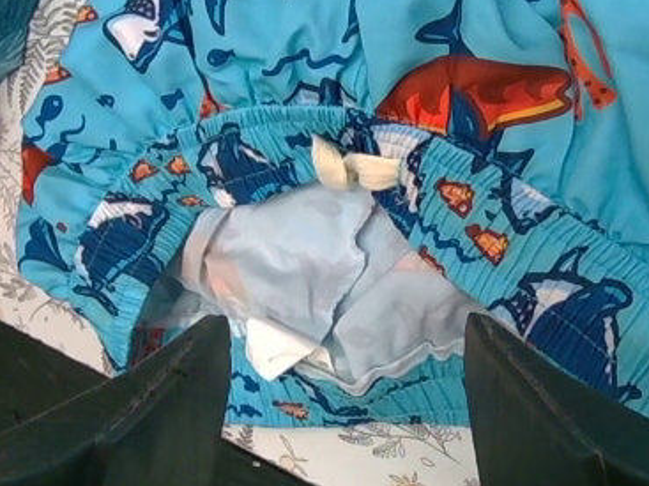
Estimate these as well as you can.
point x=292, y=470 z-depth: 33.5 cm
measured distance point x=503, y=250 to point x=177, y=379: 13.7 cm
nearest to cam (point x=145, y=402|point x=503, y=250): point x=145, y=402
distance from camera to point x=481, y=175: 22.1 cm
